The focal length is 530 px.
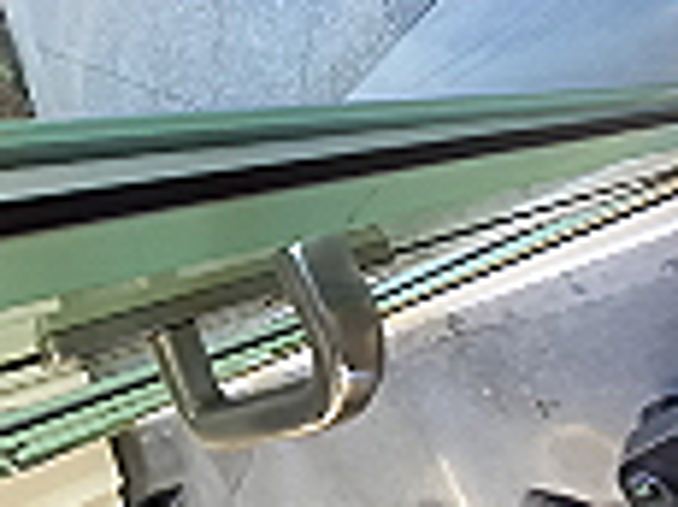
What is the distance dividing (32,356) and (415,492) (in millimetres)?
1714

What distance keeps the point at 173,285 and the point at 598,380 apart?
118.9cm

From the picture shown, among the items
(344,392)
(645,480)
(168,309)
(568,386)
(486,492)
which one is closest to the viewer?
(344,392)

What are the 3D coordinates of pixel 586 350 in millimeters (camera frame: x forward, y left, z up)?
(1211, -529, -211)

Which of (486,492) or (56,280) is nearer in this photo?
(56,280)

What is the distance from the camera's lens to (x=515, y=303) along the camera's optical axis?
1322 millimetres

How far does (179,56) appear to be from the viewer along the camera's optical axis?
1.542 m

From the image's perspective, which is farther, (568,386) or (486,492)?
(486,492)

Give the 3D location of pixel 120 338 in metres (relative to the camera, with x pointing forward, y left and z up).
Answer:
(0.214, 0.091, -0.036)

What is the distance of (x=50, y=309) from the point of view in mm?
182

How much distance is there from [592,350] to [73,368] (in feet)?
3.915

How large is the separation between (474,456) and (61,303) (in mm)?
1518

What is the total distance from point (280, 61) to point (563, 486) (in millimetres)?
1201

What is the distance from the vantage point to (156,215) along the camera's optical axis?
15.9 centimetres

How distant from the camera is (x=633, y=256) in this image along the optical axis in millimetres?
1099

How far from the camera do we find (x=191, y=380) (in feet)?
0.750

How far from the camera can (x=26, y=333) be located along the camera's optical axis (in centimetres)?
19.5

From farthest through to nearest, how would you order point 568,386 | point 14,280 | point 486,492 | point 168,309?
point 486,492 > point 568,386 > point 168,309 > point 14,280

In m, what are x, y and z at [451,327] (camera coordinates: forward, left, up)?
(1.490, -0.301, -0.201)

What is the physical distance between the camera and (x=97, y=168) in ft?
0.497

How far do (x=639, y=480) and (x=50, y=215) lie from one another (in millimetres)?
1007

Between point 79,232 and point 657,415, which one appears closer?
point 79,232

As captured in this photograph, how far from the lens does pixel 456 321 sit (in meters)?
1.472
